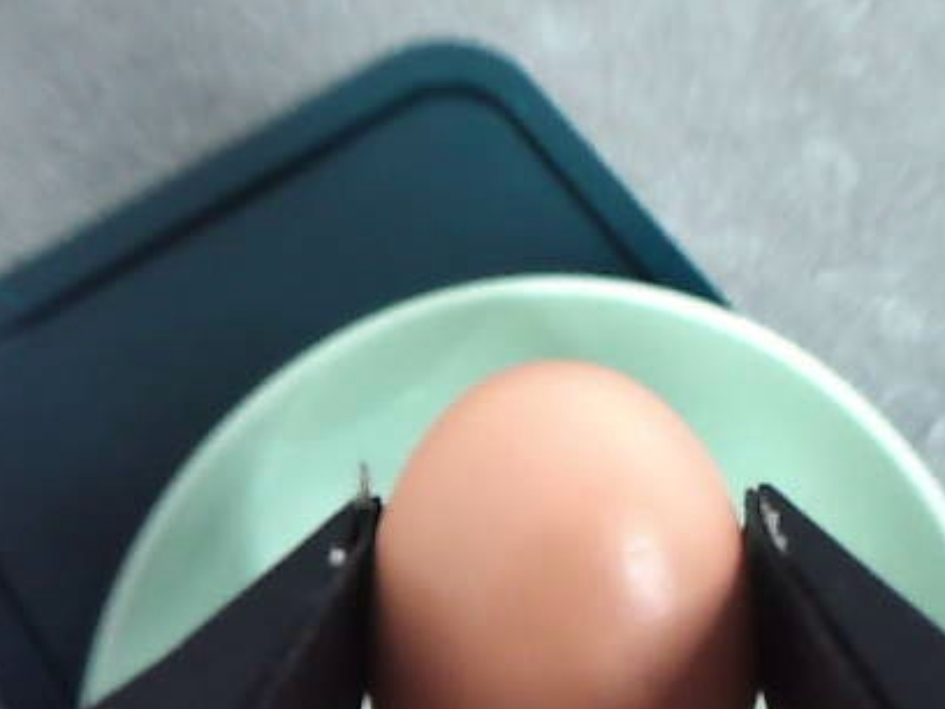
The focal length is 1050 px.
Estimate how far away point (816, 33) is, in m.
0.285
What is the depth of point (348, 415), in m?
0.184
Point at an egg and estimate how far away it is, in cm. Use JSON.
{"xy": [566, 631], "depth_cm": 9.4}
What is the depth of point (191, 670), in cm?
8.7
